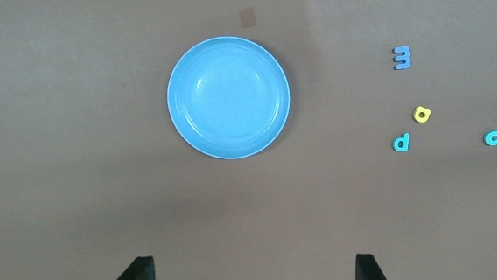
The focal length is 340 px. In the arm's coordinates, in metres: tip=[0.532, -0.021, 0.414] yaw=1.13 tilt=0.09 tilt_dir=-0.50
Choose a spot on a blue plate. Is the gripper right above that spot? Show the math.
Blue plate: at (227, 92)
Spot straight below the gripper: (273, 127)
Error right in the image ≈ -0.075 m
Error up in the image ≈ 0.059 m
Image right, in the arm's axes = (cos(yaw), sin(yaw)) = (cos(1.13), sin(1.13)) = (0.427, 0.904)
Image up, in the arm's axes = (-sin(yaw), cos(yaw)) = (-0.904, 0.427)
Move = error right · image right + error up · image up = -0.075 · (0.427, 0.904) + 0.059 · (-0.904, 0.427) = (-0.085, -0.043) m
New position = tip + move = (0.532, -0.021) + (-0.085, -0.043) = (0.447, -0.064) m
Distance to move = √((-0.085)² + (-0.043)²) = 0.095 m
Lined up (within 0.02 m)? 0.095 ≥ 0.02, so no
